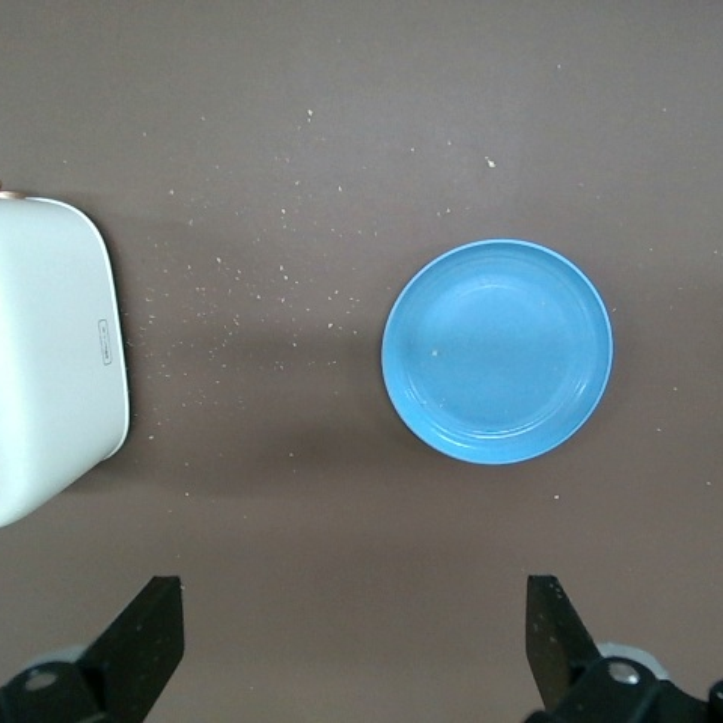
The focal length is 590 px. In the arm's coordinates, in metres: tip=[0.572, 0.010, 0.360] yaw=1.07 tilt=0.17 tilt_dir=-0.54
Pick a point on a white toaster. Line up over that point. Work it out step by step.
White toaster: at (15, 353)
Going straight down, the gripper lands at: (383, 337)
Offset right in the image ≈ -0.230 m
Offset up in the image ≈ 0.022 m (measured parallel to the ground, though from here the point appears below the landing spot)
Image right, in the arm's axes = (cos(yaw), sin(yaw)) = (cos(1.07), sin(1.07)) = (0.480, 0.877)
Image up, in the arm's axes = (-sin(yaw), cos(yaw)) = (-0.877, 0.480)
Move = offset right × image right + offset up × image up = -0.230 × (0.480, 0.877) + 0.022 × (-0.877, 0.480) = (-0.130, -0.191) m
Goal = tip + move = (0.572, 0.010) + (-0.130, -0.191) = (0.442, -0.181) m
Length of the move = √((-0.130)² + (-0.191)²) = 0.231 m
Already lined up (within 0.02 m)? 0.231 ≥ 0.02, so no
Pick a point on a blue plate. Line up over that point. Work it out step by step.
Blue plate: at (497, 342)
Going straight down, the gripper lands at: (383, 337)
Offset right in the image ≈ 0.100 m
Offset up in the image ≈ -0.010 m
Image right, in the arm's axes = (cos(yaw), sin(yaw)) = (cos(1.07), sin(1.07)) = (0.480, 0.877)
Image up, in the arm's axes = (-sin(yaw), cos(yaw)) = (-0.877, 0.480)
Move = offset right × image right + offset up × image up = 0.100 × (0.480, 0.877) + (-0.010) × (-0.877, 0.480) = (0.057, 0.083) m
Goal = tip + move = (0.572, 0.010) + (0.057, 0.083) = (0.629, 0.093) m
Length of the move = √(0.057² + 0.083²) = 0.101 m
Already lined up (within 0.02 m)? 0.101 ≥ 0.02, so no
